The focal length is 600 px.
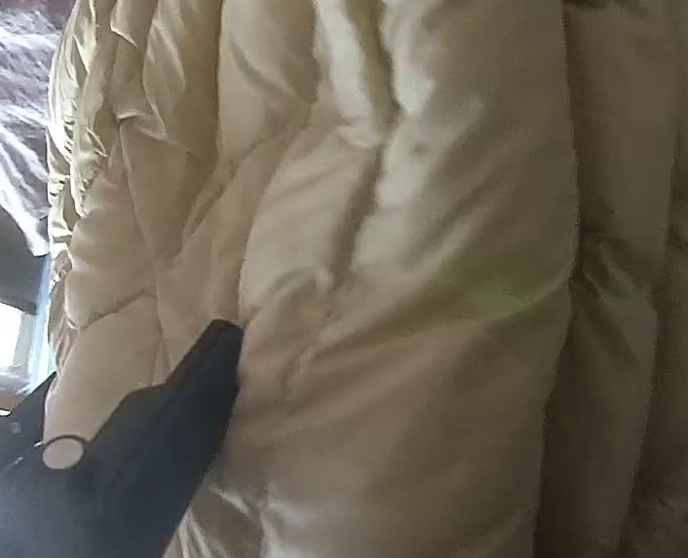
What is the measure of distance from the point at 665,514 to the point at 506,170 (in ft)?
0.225

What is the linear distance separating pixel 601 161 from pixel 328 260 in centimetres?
4.3

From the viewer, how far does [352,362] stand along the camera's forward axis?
0.083 metres

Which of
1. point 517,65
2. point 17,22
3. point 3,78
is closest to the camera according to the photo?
point 517,65

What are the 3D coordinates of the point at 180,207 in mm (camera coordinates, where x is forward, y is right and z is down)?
(139, -39, -15)

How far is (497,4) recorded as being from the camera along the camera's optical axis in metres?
0.071

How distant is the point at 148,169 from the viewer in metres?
0.140

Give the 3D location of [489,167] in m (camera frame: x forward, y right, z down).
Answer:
(0.073, 0.018, -0.014)

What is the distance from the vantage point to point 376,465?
77mm

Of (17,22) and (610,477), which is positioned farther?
(17,22)

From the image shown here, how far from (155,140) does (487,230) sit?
0.097m

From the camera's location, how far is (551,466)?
0.287 ft

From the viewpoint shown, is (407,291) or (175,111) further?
(175,111)

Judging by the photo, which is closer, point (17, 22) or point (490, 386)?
point (490, 386)

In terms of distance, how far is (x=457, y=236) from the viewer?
0.074m

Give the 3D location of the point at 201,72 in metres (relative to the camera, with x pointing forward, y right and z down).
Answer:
(0.132, -0.035, -0.046)

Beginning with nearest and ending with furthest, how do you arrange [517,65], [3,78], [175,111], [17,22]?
[517,65], [175,111], [17,22], [3,78]

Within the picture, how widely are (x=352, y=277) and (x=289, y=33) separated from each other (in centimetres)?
5.1

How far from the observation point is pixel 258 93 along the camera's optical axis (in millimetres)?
114

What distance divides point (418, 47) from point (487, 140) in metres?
0.016

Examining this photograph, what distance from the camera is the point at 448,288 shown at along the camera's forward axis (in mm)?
75

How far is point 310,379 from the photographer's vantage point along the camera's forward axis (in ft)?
0.287

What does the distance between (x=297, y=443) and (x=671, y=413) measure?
0.062 metres
